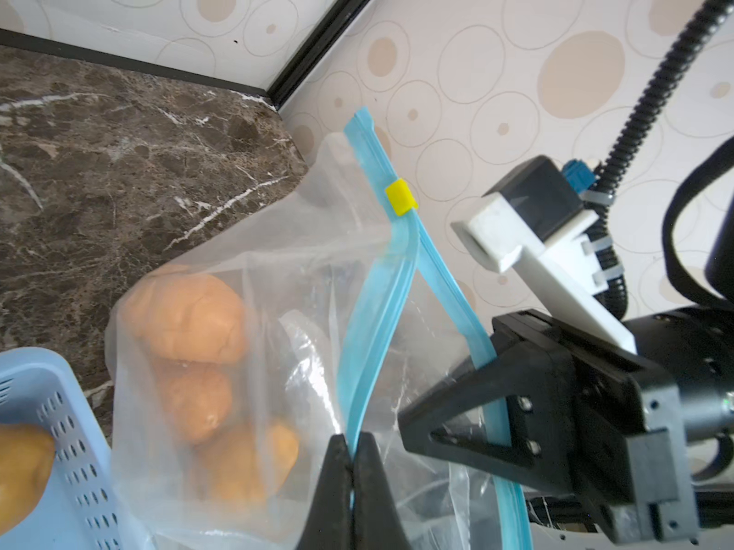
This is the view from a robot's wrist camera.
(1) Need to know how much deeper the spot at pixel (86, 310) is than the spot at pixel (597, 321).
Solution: Depth difference is 4.2 inches.
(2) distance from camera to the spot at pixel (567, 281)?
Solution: Its depth is about 5.6 inches.
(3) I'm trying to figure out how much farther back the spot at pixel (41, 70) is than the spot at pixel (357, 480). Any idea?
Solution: About 8.5 inches.
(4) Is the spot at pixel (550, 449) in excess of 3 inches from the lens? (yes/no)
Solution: Yes.
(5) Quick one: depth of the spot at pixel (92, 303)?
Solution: About 9.9 inches.
